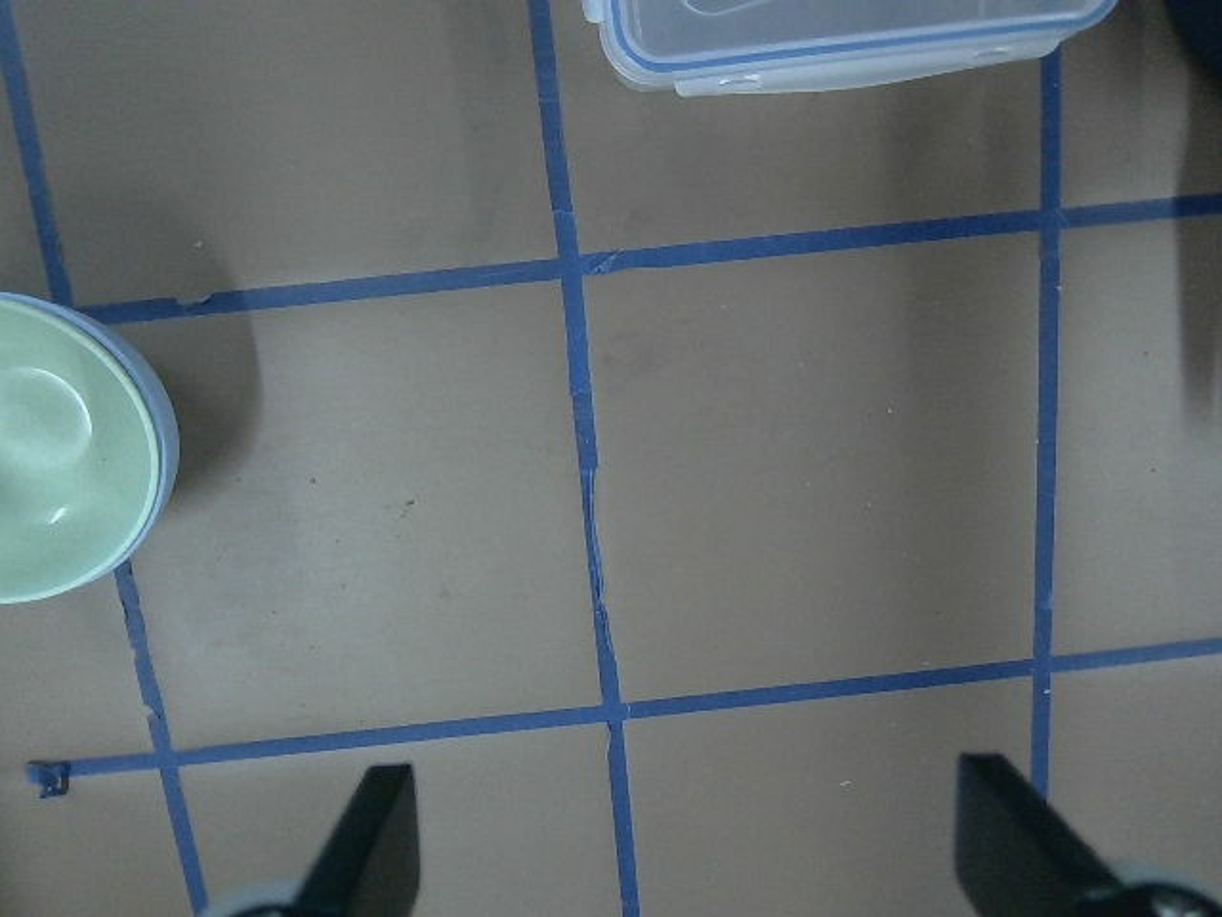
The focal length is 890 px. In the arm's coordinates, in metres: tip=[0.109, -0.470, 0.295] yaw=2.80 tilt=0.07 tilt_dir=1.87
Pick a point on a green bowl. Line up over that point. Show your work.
Green bowl: pixel (79, 430)
Where the gripper would land: (619, 483)
Gap right in the image ≈ -0.260 m
Gap up in the image ≈ 0.037 m
Image right, in the arm's axes = (cos(yaw), sin(yaw)) = (cos(2.80), sin(2.80)) = (-0.942, 0.335)
Image up, in the arm's axes = (-sin(yaw), cos(yaw)) = (-0.335, -0.942)
Move = gap right × image right + gap up × image up = -0.260 × (-0.942, 0.335) + 0.037 × (-0.335, -0.942) = (0.233, -0.122) m
Target = tip + move = (0.109, -0.470) + (0.233, -0.122) = (0.342, -0.592) m
Distance to move = √(0.233² + (-0.122)²) = 0.263 m
Lined up before the move (within 0.02 m)? 0.263 ≥ 0.02, so no
